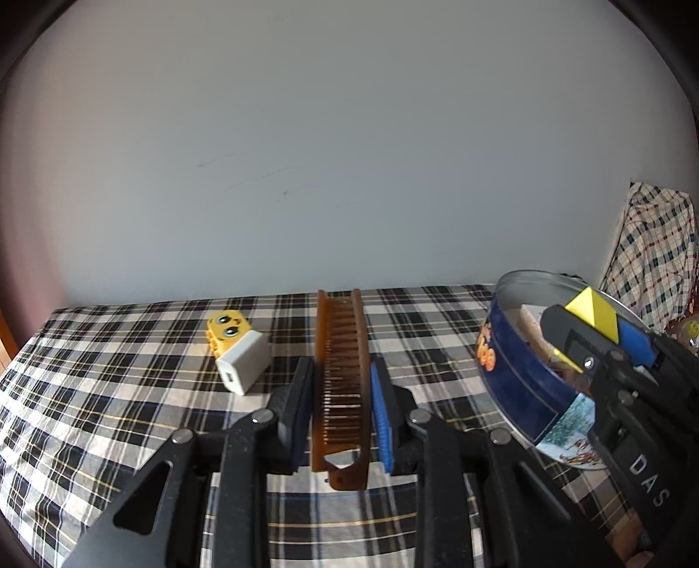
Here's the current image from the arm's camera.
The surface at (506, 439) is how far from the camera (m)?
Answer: 0.061
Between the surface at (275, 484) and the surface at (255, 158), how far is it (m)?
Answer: 0.342
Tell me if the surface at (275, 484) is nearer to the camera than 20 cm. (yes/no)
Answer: Yes
